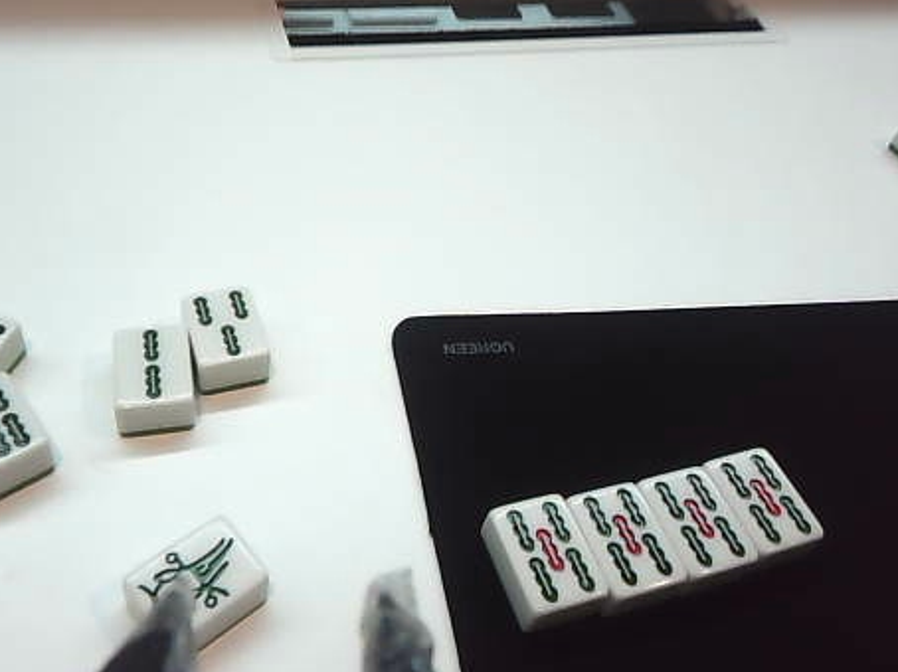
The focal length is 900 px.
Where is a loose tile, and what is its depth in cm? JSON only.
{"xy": [200, 576], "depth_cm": 32.8}
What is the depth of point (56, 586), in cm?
34.1
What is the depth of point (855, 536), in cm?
39.3
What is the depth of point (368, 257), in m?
0.48
